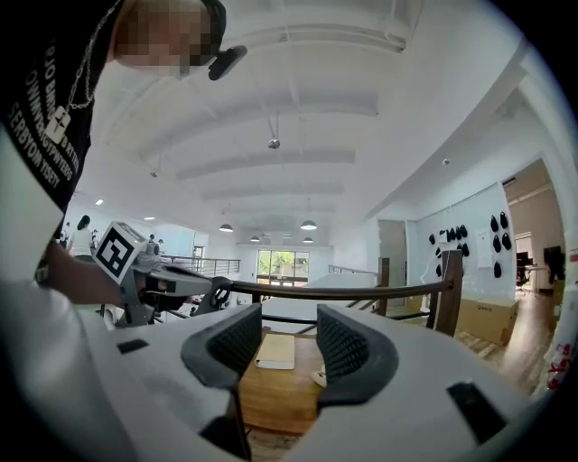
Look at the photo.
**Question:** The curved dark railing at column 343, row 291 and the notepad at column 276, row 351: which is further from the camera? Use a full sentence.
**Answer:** Looking at the curved dark railing at column 343, row 291 and the notepad at column 276, row 351, the one further back is the curved dark railing.

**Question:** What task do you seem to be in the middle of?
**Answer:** I seem to be lined up over a wooden surface, perhaps to pick up something lying on it.

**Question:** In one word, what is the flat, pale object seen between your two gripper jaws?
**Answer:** Notepad

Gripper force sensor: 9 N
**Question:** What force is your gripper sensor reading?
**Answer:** My gripper force sensor is reading 9 N.

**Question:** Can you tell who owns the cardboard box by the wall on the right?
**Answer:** No, I can't tell from this photo who owns the cardboard box.

